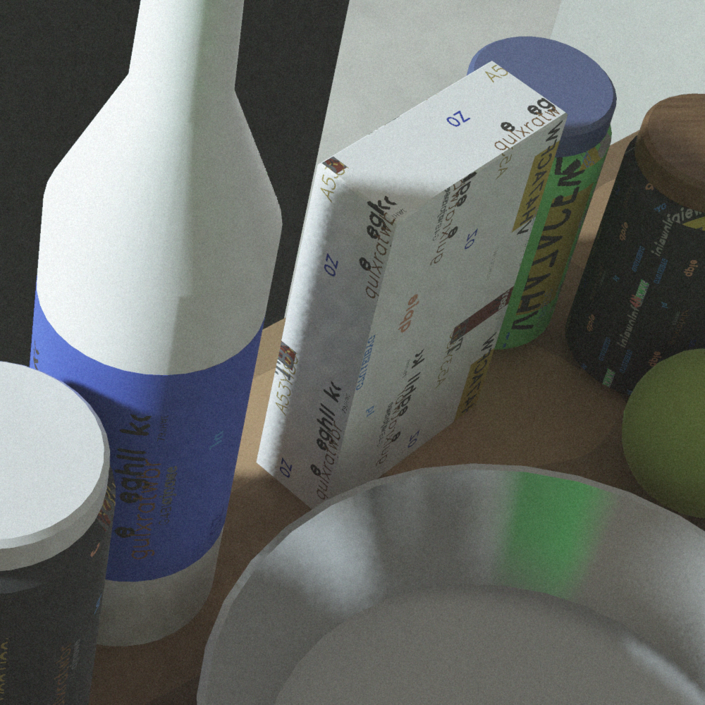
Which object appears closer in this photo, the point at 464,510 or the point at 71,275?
the point at 71,275

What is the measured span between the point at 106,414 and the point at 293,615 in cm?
13.3

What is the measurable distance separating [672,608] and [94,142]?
1.015 feet

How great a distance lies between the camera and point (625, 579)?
31.92 inches

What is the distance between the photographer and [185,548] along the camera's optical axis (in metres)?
0.743

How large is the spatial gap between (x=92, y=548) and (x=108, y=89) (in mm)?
668

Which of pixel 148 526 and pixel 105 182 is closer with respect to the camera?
pixel 105 182

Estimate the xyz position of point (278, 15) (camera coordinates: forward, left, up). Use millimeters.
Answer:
(1347, 48, 217)

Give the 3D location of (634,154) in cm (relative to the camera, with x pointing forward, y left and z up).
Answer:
(84.5, -11.4, 8.0)

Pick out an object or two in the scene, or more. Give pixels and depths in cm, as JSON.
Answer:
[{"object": "box", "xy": [405, 281], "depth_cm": 74.9}]

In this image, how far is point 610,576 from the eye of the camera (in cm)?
81.2

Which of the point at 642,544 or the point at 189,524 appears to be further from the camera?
the point at 642,544

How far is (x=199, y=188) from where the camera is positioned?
628 mm

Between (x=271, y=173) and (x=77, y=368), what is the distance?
805 millimetres

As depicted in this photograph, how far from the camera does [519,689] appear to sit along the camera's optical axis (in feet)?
2.576

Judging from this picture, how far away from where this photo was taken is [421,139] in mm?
744

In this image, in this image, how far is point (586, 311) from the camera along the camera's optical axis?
89.0 cm

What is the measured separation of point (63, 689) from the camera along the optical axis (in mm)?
690
